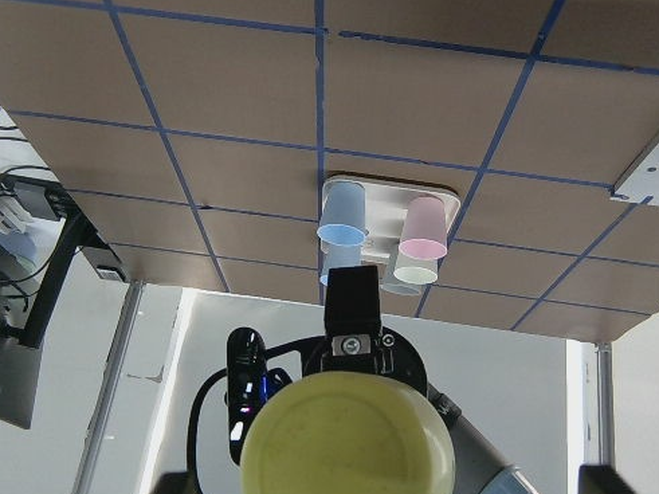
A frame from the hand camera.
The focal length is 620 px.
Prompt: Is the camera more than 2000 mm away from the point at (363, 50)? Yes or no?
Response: no

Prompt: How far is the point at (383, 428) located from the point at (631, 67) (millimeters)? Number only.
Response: 624

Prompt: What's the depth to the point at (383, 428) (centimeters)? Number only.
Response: 20.7

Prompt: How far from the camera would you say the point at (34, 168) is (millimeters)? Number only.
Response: 1218

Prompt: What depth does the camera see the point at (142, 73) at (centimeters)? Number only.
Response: 80.9

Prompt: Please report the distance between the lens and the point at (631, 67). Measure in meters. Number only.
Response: 0.682

